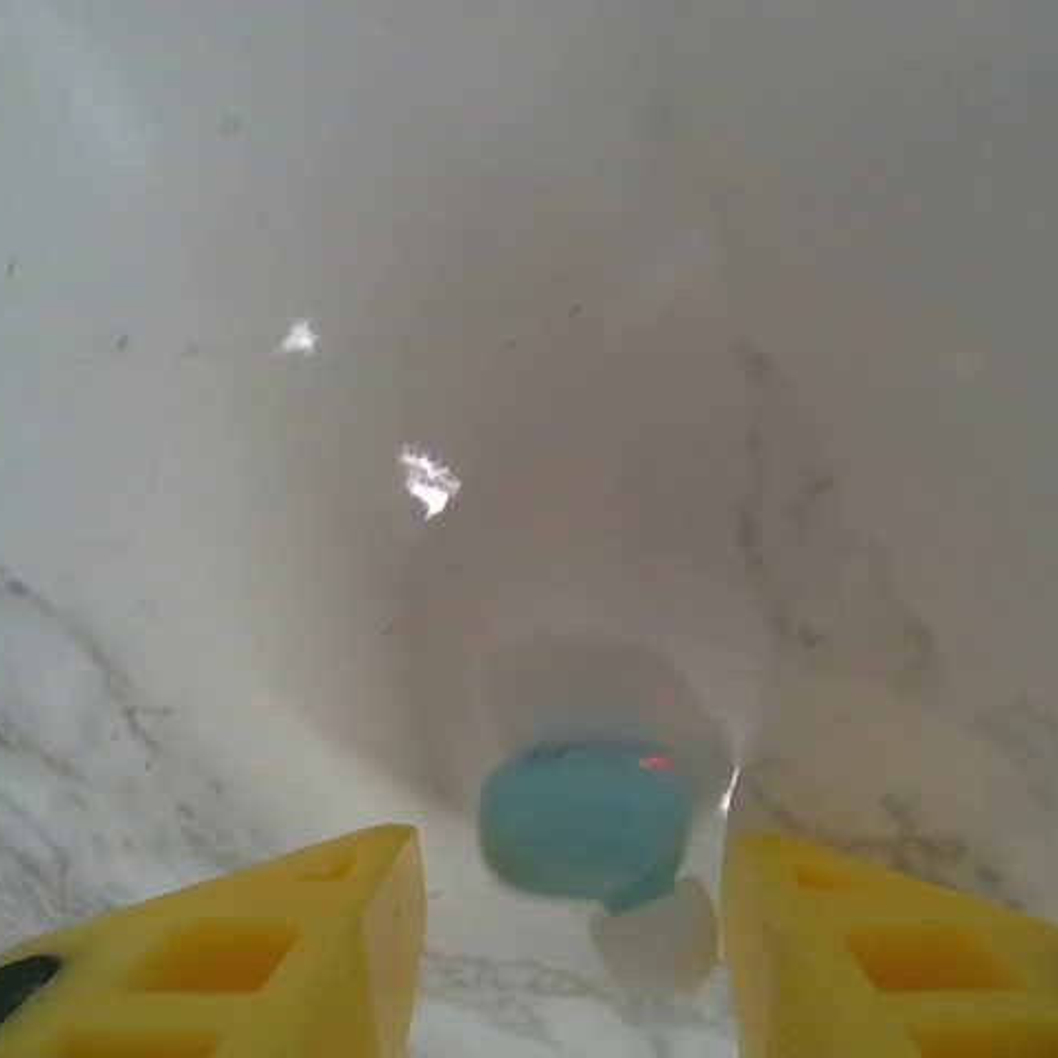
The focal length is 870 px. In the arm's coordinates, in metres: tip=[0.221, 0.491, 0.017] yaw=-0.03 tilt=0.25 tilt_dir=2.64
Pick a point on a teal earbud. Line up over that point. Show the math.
Teal earbud: at (585, 821)
Spot straight below the gripper: (572, 866)
Error right in the picture ~ 0.002 m
Error up in the picture ~ 0.007 m
Picture right, in the arm's axes = (cos(yaw), sin(yaw)) = (cos(-0.03), sin(-0.03)) = (1.000, -0.030)
Picture up, in the arm's axes = (-sin(yaw), cos(yaw)) = (0.030, 1.000)
Move = error right * picture right + error up * picture up = 0.002 * (1.000, -0.030) + 0.007 * (0.030, 1.000) = (0.002, 0.007) m
Target = tip + move = (0.221, 0.491) + (0.002, 0.007) = (0.223, 0.498) m
Distance to move = sqrt(0.002**2 + 0.007**2) = 0.007 m
Lined up already (within 0.02 m)? 0.007 < 0.02, so yes
